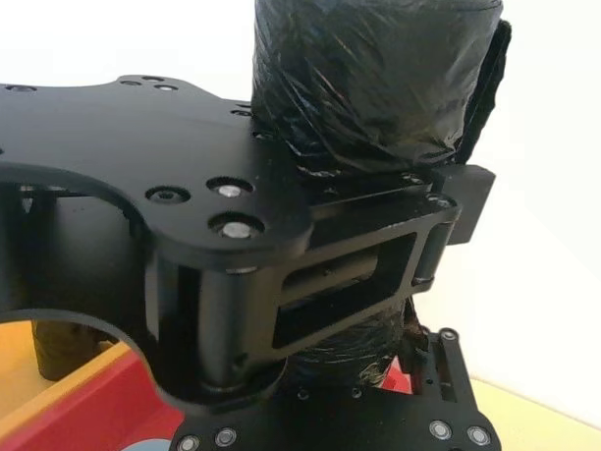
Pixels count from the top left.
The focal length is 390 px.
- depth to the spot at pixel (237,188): 6.1 centimeters
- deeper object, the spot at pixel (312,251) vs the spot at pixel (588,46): the spot at pixel (588,46)
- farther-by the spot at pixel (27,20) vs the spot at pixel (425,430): 30.4 centimeters
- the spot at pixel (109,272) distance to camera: 6.9 centimeters
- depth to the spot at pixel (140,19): 32.1 centimeters
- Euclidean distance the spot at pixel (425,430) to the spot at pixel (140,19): 35.9 centimeters
